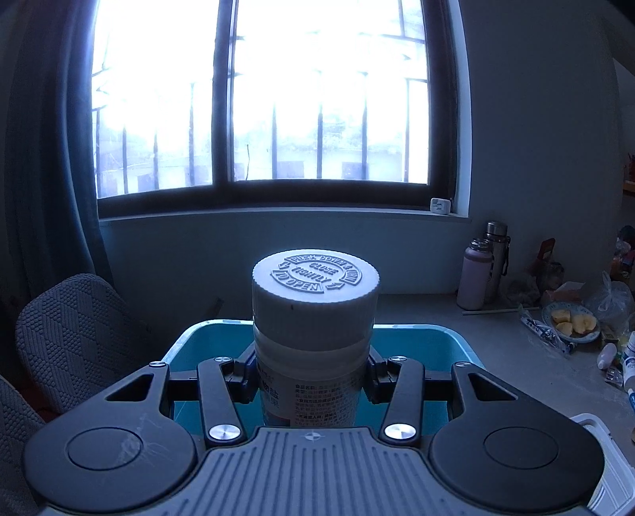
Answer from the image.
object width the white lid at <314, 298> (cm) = 4.1
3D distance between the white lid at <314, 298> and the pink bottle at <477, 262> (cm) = 74.7
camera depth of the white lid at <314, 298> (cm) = 8.8
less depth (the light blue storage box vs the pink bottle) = light blue storage box
